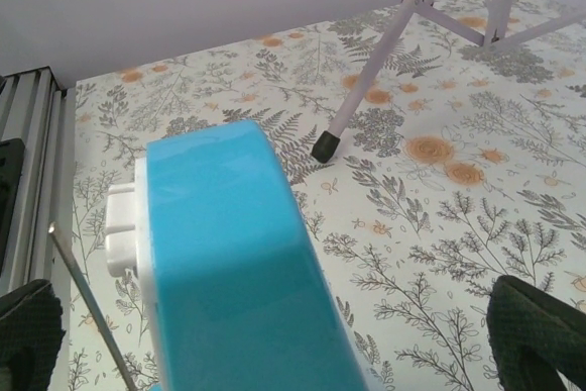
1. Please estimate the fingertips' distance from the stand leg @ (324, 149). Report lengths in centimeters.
around 29.5 cm
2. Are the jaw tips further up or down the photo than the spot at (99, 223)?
down
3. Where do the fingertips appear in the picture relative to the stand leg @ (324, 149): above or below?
below
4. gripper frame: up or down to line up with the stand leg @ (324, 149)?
down
